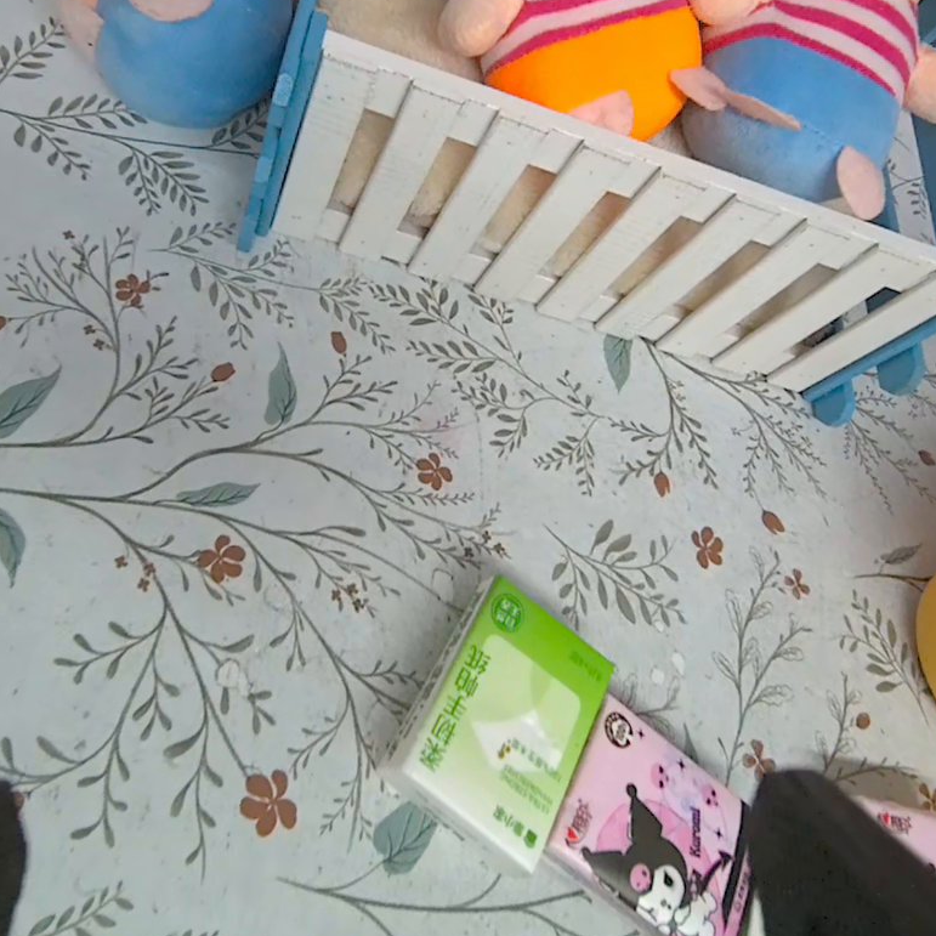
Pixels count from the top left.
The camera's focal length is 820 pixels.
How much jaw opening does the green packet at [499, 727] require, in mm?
Maybe 54 mm.
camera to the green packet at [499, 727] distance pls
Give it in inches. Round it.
It's 10 in away.
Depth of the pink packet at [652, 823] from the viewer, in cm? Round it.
About 28 cm from the camera.
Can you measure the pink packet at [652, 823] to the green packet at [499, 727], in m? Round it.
It comes to 0.06 m.
